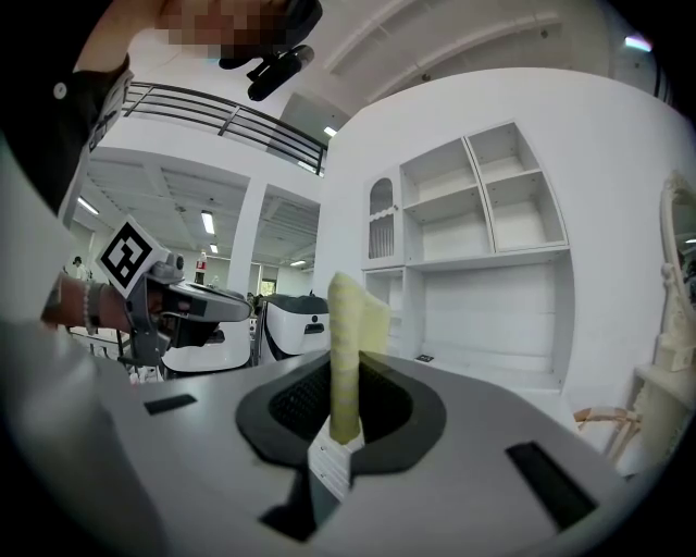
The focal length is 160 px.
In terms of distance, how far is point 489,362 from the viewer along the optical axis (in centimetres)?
59.0

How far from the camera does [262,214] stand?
108.89 inches

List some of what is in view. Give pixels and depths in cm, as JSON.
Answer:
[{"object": "cloth", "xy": [350, 337], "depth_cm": 8.8}]

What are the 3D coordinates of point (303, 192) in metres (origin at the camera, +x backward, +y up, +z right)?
(-2.010, 1.086, -0.582)

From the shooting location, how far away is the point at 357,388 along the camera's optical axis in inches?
3.46

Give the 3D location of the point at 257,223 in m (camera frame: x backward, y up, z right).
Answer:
(-1.625, 0.549, -0.994)

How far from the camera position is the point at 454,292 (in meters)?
0.810

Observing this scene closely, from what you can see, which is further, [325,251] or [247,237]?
[325,251]

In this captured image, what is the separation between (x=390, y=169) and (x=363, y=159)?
91.1cm

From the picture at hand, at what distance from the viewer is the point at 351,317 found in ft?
0.302

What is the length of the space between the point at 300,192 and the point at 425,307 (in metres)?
1.985

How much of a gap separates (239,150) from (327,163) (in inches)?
50.38

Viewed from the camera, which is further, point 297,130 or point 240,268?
point 297,130

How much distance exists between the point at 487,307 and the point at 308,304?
111.4 cm

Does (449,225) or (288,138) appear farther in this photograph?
(288,138)

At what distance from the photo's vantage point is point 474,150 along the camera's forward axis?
1.997 feet

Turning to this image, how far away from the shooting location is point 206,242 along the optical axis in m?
3.333

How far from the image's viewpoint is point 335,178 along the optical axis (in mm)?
2000
